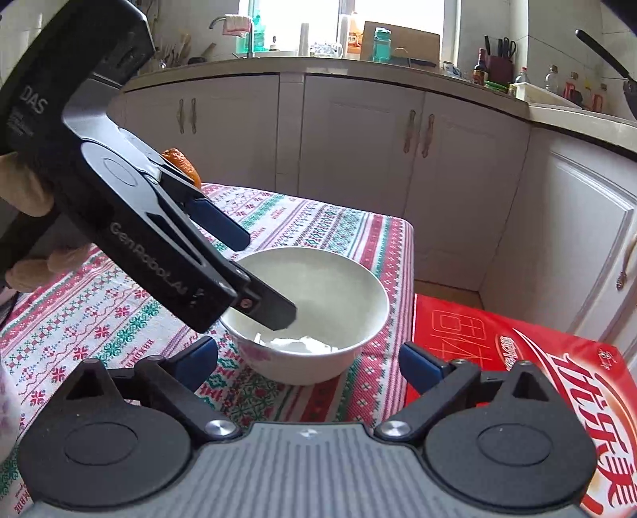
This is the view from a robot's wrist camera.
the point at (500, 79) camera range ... 86.0 centimeters
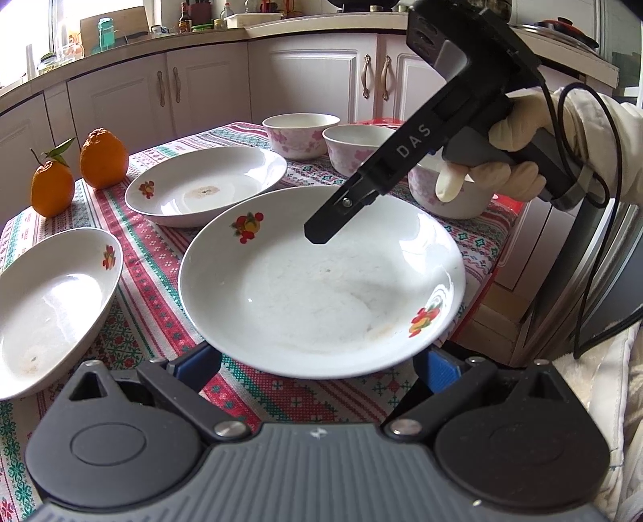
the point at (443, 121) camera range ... 12.4 centimeters
